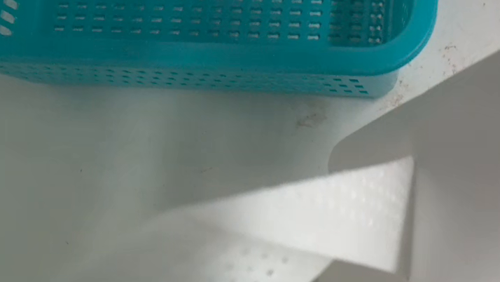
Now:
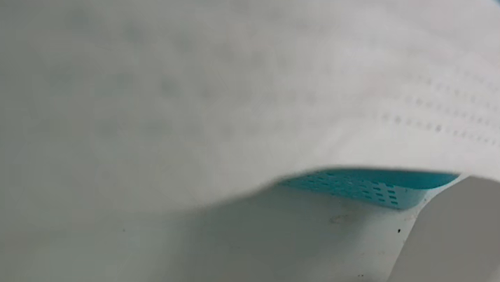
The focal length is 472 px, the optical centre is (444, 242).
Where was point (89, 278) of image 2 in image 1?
[61, 225]
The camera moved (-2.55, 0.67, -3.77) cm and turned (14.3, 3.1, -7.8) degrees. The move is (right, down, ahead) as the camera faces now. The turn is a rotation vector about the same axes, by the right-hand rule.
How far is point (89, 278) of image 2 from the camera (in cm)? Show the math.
In image 1: (61, 225)
Lens distortion: small
With the camera's turn undone = (61, 225) rotated by (-14.3, -3.1, 7.8) degrees = (11, 289)
Parallax in x = 11 − 89 = -78 px
Pixels from centre = 11 − 444 = -433 px
Depth = (focal length × move right − pixels from centre × move ahead) / parallax = (472 × (-2.55) − (-433) × (-3.77)) / (-78) = (-1203.6 − 1632.41) / (-78) = -2836.01 / (-78) = 36.4 cm
